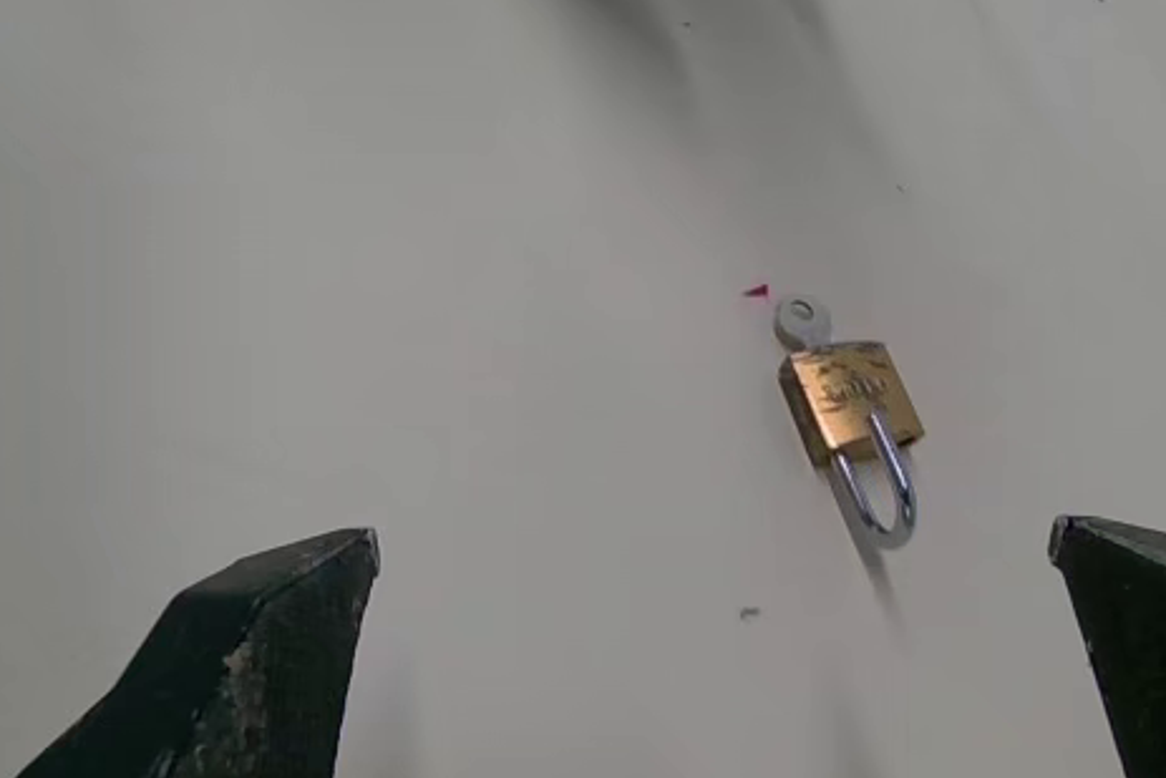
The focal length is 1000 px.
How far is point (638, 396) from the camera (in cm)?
20.6
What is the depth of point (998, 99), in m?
0.280
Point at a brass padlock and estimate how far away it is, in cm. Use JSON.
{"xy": [844, 391], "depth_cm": 20.4}
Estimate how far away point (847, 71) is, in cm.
27.1
